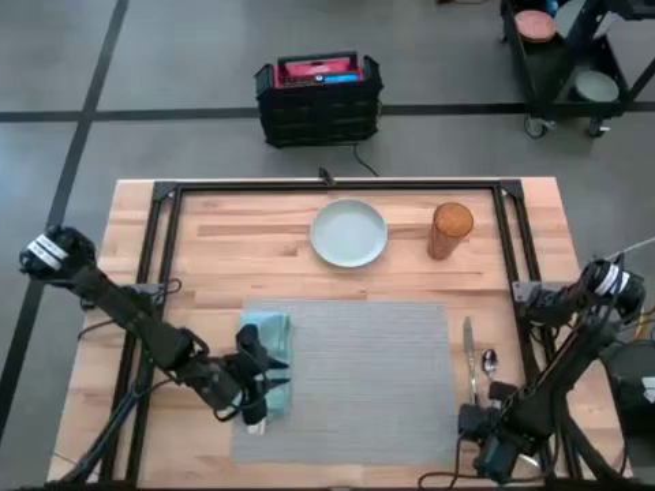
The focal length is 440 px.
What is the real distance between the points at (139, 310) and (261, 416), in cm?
28.4
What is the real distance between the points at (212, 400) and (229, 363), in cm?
10.6
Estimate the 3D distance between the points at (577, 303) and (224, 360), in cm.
60.7
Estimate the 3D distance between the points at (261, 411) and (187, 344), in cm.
17.9
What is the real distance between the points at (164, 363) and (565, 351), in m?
0.64
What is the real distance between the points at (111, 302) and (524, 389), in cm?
68.5
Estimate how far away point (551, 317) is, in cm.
88.4
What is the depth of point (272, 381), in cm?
84.7
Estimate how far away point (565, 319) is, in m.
0.87
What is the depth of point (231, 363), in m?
0.81
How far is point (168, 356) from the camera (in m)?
0.74
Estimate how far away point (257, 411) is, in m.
0.78
